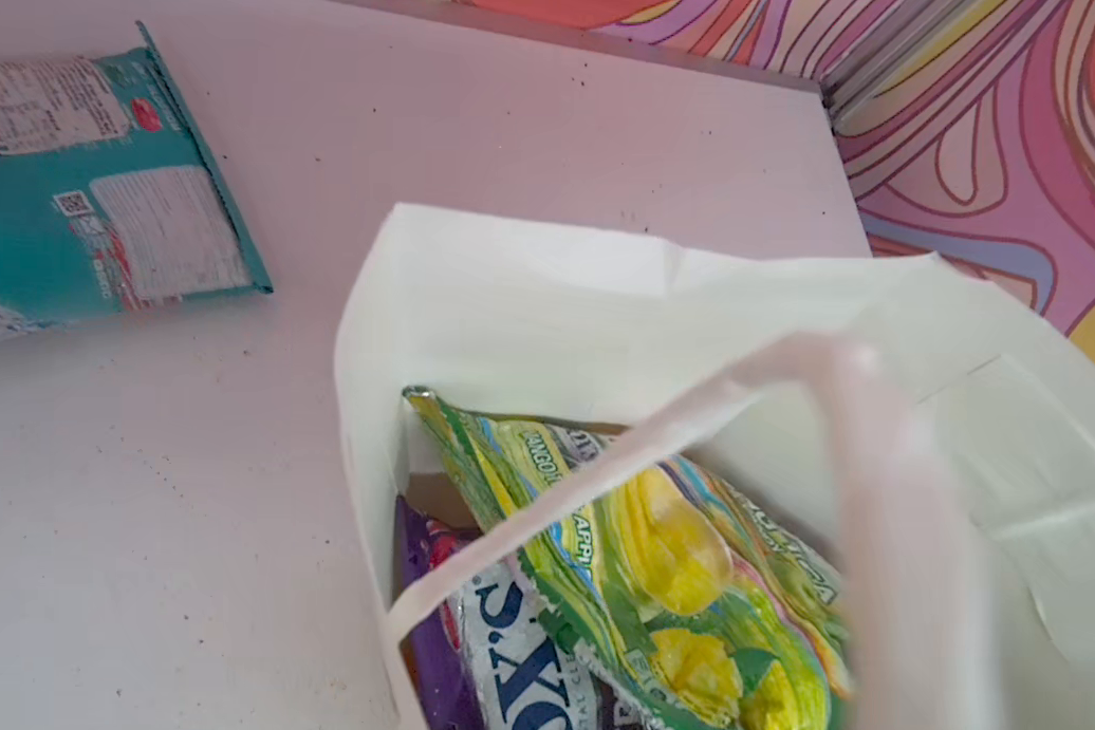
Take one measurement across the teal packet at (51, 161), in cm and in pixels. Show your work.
Physical size ≈ 12.2 cm
Edges: (31, 59), (84, 318)
Size in the image = √((84 − 31)² + (318 − 59)²) = 264 px
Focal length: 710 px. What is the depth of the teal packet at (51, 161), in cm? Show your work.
Distance from the camera = focal length × physical size / size in the image = 710 × 12.2 / 264 = 32.8 cm
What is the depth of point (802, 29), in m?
0.657
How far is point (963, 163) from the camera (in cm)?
65.9
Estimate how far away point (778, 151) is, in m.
0.640
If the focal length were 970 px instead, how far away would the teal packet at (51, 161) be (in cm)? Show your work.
Distance from the camera = focal length × physical size / size in the image = 970 × 12.2 / 264 = 44.8 cm
